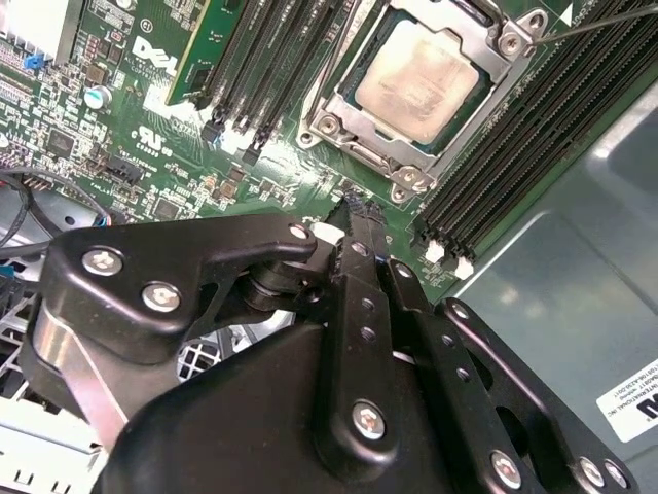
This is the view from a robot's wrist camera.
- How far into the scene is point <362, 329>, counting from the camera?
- 8.4cm
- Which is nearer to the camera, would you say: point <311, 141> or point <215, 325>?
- Point <215, 325>
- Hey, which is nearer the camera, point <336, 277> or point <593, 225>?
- Point <336, 277>
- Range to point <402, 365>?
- 9.0cm
